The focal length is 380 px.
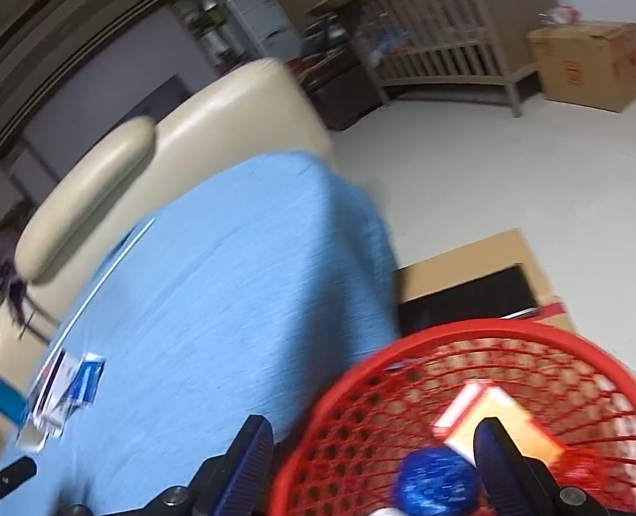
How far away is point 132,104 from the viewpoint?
3929mm

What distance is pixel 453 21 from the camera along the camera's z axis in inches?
57.45

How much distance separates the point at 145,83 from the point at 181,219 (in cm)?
431.0

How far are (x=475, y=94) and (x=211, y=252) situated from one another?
198.0cm

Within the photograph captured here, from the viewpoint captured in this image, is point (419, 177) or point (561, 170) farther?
point (419, 177)

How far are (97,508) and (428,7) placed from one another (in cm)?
207.8

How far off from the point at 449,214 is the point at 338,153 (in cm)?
121.6

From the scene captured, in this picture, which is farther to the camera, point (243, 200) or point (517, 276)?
point (243, 200)

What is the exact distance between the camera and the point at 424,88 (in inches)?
90.47

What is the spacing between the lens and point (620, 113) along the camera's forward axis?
1.19m

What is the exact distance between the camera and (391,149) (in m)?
1.94

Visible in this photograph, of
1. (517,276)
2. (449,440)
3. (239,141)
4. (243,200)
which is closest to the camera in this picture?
(449,440)

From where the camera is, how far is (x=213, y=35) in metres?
4.03

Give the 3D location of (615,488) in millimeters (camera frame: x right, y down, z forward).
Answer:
(172, 129, 134)

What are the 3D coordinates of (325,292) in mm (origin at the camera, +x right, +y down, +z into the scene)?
(6, 26, 282)

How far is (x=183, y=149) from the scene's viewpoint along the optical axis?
85.5cm

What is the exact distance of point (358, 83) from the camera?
2.50 m

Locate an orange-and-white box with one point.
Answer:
(510, 422)

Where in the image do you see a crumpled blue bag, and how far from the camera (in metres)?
(434, 486), 0.221 metres

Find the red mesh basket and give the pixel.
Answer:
[486,343]
